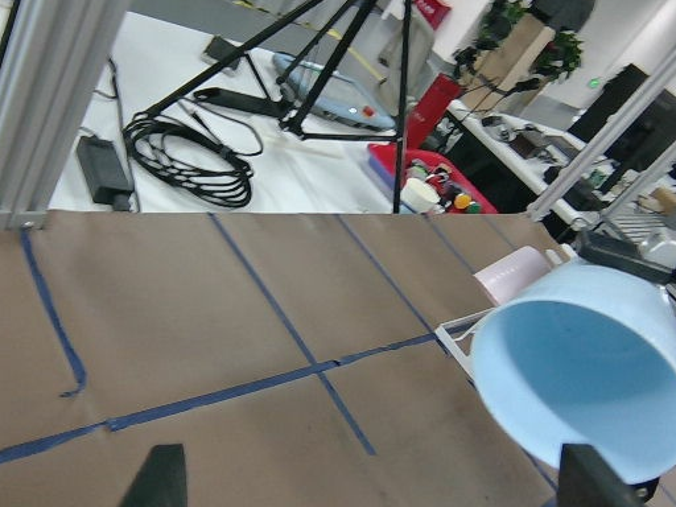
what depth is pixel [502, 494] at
680 millimetres
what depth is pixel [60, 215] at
598 millimetres
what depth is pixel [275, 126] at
1224 millimetres
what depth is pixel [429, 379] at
758 millimetres
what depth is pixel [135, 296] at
582 millimetres
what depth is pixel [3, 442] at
420 millimetres
